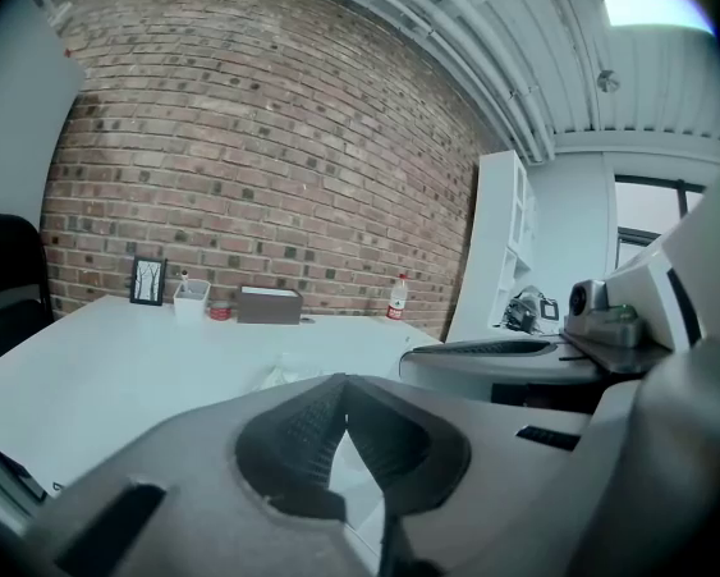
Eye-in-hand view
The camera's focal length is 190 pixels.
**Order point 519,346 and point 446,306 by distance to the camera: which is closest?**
point 519,346

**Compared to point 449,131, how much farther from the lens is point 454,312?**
around 412 millimeters

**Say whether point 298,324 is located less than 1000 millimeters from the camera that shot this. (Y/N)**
Y

